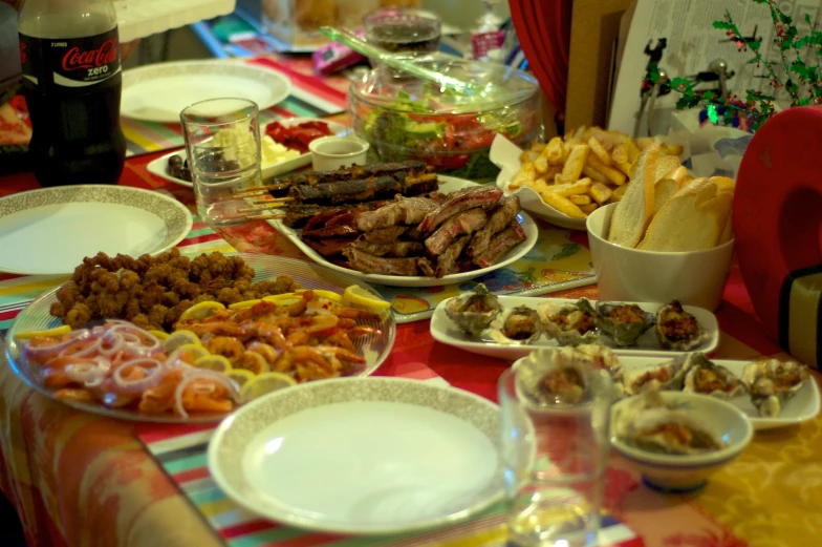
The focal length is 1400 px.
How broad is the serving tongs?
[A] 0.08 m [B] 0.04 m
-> B
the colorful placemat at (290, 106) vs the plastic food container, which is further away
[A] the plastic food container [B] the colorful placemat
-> B
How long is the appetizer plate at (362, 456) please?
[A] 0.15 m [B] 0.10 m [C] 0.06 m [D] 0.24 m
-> D
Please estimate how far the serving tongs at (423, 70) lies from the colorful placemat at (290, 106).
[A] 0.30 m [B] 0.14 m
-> A
